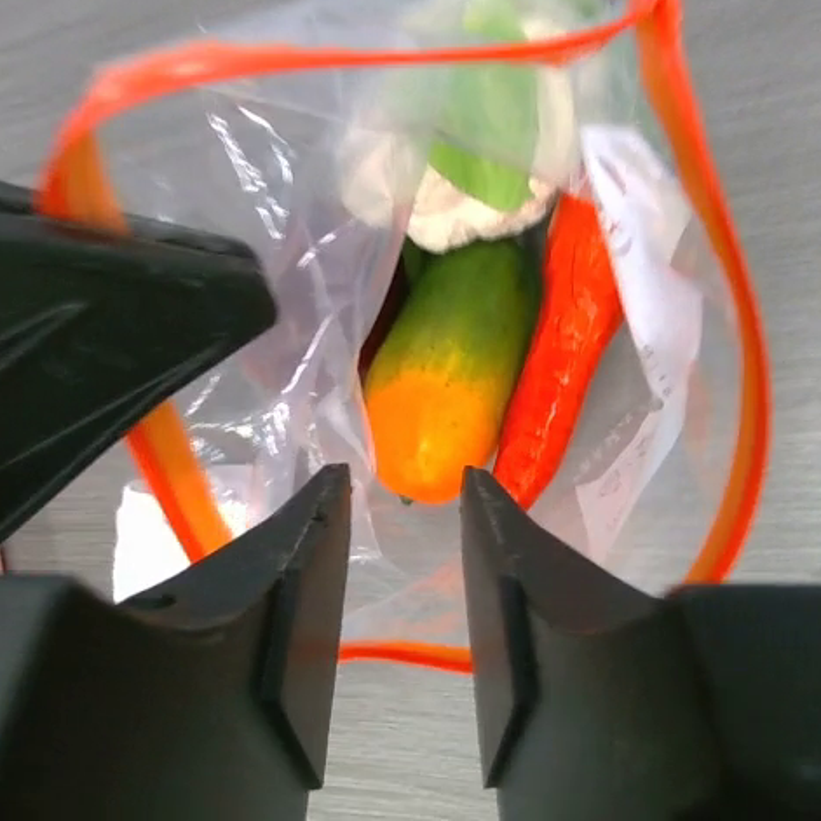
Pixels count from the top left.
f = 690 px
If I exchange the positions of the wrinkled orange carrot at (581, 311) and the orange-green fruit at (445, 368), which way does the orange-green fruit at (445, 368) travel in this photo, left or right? Right.
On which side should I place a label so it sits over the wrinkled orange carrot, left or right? Right.
